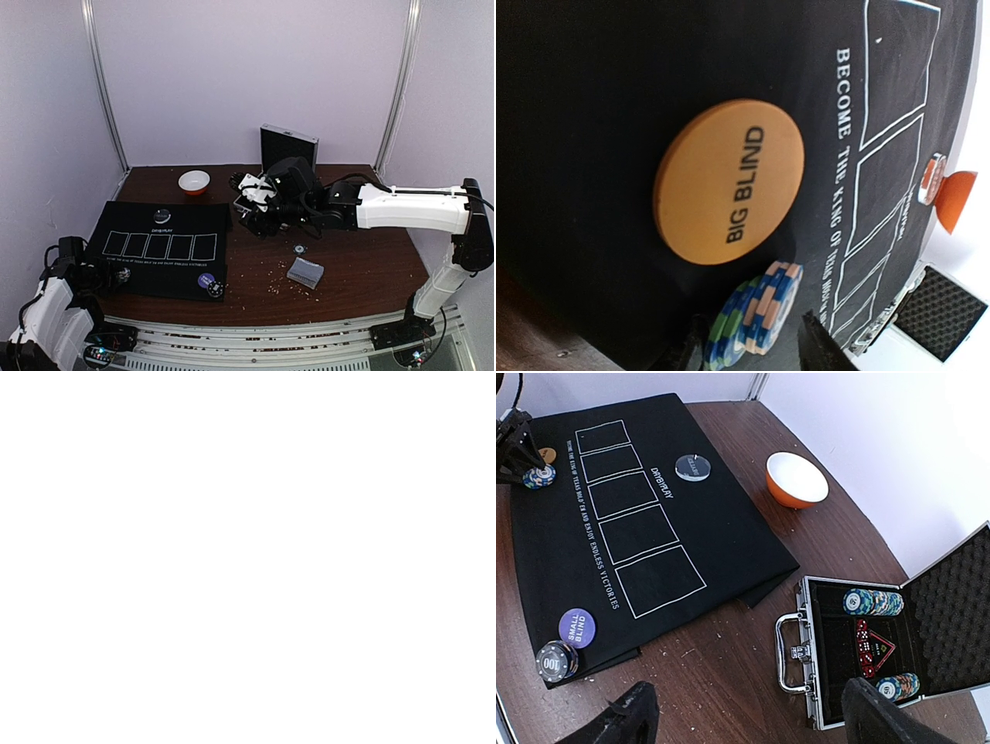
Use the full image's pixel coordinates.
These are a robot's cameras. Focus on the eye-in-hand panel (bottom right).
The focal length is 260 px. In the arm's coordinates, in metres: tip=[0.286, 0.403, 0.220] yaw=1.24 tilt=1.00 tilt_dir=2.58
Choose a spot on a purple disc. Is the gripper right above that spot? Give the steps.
Purple disc: pixel (577, 626)
Where the gripper would land: (688, 700)
Offset right in the image ≈ -0.135 m
Offset up in the image ≈ 0.064 m
Image right, in the arm's axes = (cos(yaw), sin(yaw)) = (cos(1.24), sin(1.24)) = (0.325, 0.946)
Image up, in the arm's axes = (-sin(yaw), cos(yaw)) = (-0.946, 0.325)
Move = offset right × image right + offset up × image up = -0.135 × (0.325, 0.946) + 0.064 × (-0.946, 0.325) = (-0.104, -0.107) m
New position = tip + move = (0.286, 0.403) + (-0.104, -0.107) = (0.182, 0.296) m
Length of the move = √((-0.104)² + (-0.107)²) = 0.149 m
Lined up (within 0.02 m)? 0.149 ≥ 0.02, so no
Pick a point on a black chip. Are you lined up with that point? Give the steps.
Black chip: pixel (557, 660)
Where the gripper would land: (688, 700)
Offset right in the image ≈ -0.141 m
Offset up in the image ≈ 0.019 m
Image right, in the arm's axes = (cos(yaw), sin(yaw)) = (cos(1.24), sin(1.24)) = (0.325, 0.946)
Image up, in the arm's axes = (-sin(yaw), cos(yaw)) = (-0.946, 0.325)
Move = offset right × image right + offset up × image up = -0.141 × (0.325, 0.946) + 0.019 × (-0.946, 0.325) = (-0.064, -0.127) m
New position = tip + move = (0.286, 0.403) + (-0.064, -0.127) = (0.222, 0.276) m
Length of the move = √((-0.064)² + (-0.127)²) = 0.142 m
Lined up (within 0.02 m)? 0.142 ≥ 0.02, so no
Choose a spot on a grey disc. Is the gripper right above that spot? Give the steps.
Grey disc: pixel (693, 467)
Where the gripper would land: (688, 700)
Offset right in the image ≈ -0.028 m
Offset up in the image ≈ 0.346 m
Image right, in the arm's axes = (cos(yaw), sin(yaw)) = (cos(1.24), sin(1.24)) = (0.325, 0.946)
Image up, in the arm's axes = (-sin(yaw), cos(yaw)) = (-0.946, 0.325)
Move = offset right × image right + offset up × image up = -0.028 × (0.325, 0.946) + 0.346 × (-0.946, 0.325) = (-0.336, 0.086) m
New position = tip + move = (0.286, 0.403) + (-0.336, 0.086) = (-0.050, 0.489) m
Length of the move = √((-0.336)² + 0.086²) = 0.347 m
Lined up (within 0.02 m)? 0.347 ≥ 0.02, so no
